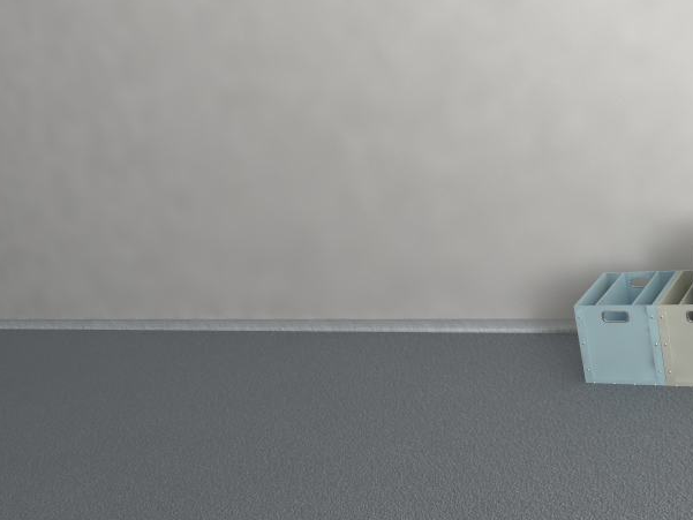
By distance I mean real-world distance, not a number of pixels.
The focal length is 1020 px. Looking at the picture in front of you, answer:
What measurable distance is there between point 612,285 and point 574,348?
0.25m

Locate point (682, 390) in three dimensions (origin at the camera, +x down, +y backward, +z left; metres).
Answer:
(0.29, -2.36, -0.74)

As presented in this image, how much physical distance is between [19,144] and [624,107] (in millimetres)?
2204

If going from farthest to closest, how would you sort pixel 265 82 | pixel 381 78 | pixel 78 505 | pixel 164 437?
pixel 265 82 > pixel 381 78 > pixel 164 437 > pixel 78 505

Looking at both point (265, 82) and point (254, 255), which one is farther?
point (254, 255)

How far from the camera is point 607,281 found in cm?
264

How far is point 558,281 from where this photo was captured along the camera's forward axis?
2821 mm

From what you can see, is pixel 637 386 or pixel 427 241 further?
pixel 427 241

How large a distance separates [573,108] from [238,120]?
3.47 ft

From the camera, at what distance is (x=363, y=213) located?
3.06 m

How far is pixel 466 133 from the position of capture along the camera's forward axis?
281 cm

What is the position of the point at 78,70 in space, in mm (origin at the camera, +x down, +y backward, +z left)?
(-650, -3437, 919)

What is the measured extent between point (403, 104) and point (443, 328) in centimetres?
66

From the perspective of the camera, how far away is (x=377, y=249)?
307 centimetres

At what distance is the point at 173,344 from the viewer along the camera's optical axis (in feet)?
11.2

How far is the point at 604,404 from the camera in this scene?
236 cm

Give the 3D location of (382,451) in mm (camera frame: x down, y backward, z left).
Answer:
(429, -2333, -78)

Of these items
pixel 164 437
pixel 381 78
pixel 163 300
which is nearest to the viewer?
pixel 164 437

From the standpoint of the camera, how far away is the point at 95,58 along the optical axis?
11.1 feet

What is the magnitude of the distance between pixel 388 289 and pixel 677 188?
900 mm

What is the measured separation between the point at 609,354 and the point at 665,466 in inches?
17.1

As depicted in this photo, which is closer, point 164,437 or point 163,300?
point 164,437

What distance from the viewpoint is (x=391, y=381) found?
2.73 meters
